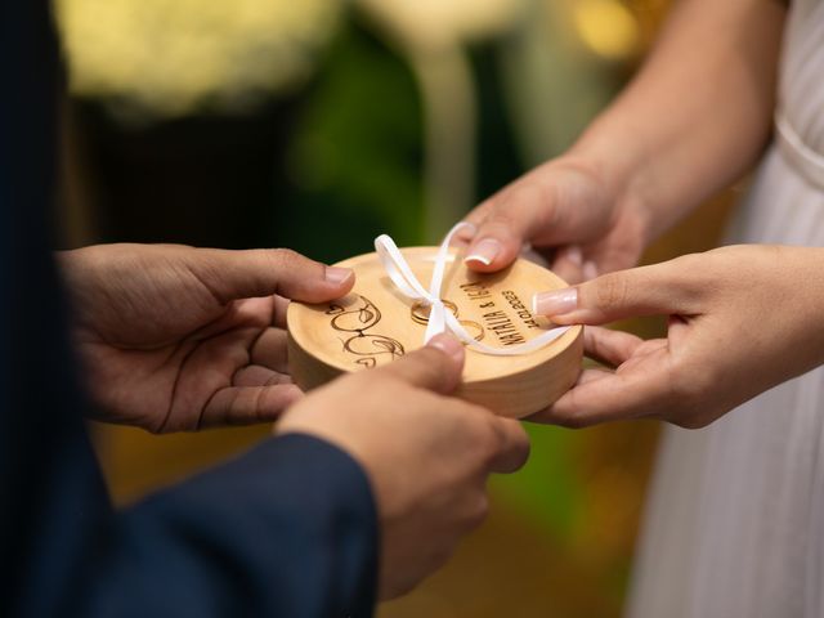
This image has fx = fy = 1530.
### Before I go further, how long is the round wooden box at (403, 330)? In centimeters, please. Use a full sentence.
In real life, the round wooden box at (403, 330) is about 9.8 cm long.

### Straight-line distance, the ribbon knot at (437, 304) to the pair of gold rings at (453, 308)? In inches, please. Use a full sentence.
The 3D distance between the ribbon knot at (437, 304) and the pair of gold rings at (453, 308) comes to 0.7 in.

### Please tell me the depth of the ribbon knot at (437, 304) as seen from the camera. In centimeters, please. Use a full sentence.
The estimated depth of the ribbon knot at (437, 304) from the camera is 51.0 cm.

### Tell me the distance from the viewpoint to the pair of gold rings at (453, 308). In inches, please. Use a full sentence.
Seen from the camera, the pair of gold rings at (453, 308) lies at a depth of 20.7 in.

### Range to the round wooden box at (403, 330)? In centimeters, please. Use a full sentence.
The estimated depth of the round wooden box at (403, 330) from the camera is 51.4 cm.

